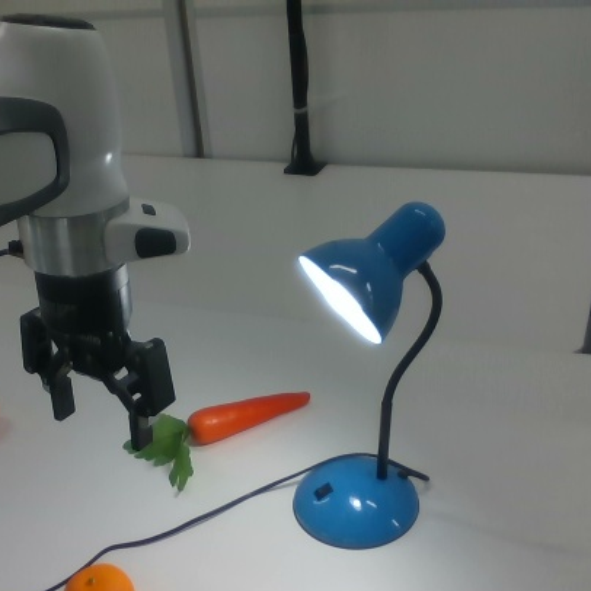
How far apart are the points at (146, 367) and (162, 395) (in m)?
0.04
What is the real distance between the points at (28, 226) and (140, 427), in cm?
19.4
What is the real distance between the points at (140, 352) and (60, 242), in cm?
10.7
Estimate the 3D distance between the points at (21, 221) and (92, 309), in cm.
8.5
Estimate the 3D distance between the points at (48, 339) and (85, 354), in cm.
7.7
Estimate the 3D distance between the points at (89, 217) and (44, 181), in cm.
5.9
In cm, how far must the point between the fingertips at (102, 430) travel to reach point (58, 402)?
4.8
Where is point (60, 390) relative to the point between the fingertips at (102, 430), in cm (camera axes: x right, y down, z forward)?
-3.8, -3.5, 0.7
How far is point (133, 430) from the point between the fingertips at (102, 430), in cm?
5.3
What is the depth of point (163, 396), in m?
0.72
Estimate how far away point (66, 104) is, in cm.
60.0
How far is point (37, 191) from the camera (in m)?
0.59
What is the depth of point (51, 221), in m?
0.64
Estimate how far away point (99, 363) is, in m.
0.72
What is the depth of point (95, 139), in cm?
62.1
